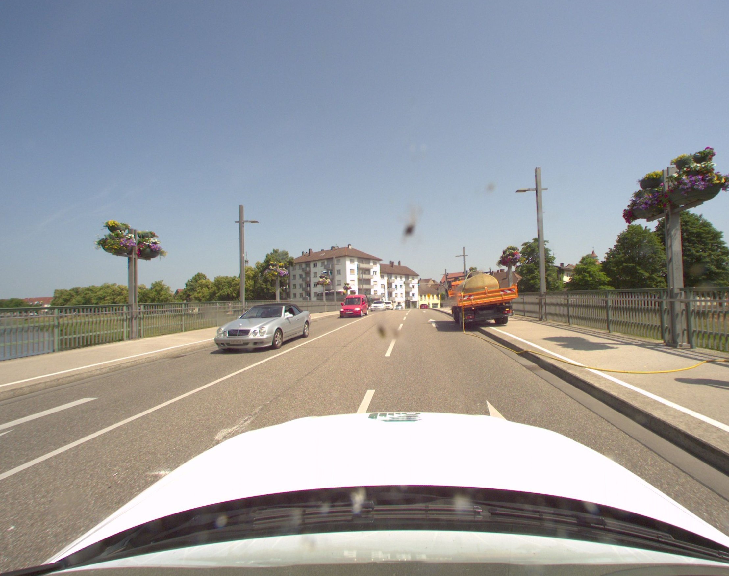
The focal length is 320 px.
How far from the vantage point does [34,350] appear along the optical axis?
9271mm

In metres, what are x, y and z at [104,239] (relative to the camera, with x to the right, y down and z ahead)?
(-8.66, -1.60, 11.49)

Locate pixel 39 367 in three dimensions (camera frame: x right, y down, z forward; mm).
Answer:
(-7291, 1789, 7827)

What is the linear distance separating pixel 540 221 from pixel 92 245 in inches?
677

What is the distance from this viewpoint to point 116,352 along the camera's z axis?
31.9 feet

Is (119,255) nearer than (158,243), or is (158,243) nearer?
(119,255)

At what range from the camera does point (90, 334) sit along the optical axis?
1079cm

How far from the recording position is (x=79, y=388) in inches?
248

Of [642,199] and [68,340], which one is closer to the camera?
[642,199]

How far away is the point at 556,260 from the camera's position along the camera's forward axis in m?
54.4

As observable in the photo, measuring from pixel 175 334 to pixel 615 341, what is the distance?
15619mm

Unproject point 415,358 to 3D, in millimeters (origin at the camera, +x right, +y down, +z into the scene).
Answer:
(1222, 1651, 7428)

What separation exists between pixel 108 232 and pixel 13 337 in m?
4.09

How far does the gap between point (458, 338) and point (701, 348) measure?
584 cm

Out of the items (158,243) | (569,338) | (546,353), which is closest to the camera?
(546,353)

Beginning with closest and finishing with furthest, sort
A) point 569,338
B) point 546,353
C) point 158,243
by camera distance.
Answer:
point 546,353
point 569,338
point 158,243

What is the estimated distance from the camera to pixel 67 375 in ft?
22.7

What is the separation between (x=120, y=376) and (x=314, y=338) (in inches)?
225

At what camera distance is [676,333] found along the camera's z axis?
6.53 metres

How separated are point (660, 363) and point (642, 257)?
67728 millimetres

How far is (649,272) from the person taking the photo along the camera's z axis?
50.6 metres

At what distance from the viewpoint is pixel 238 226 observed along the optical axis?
63.6ft

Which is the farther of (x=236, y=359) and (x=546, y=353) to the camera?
(x=236, y=359)
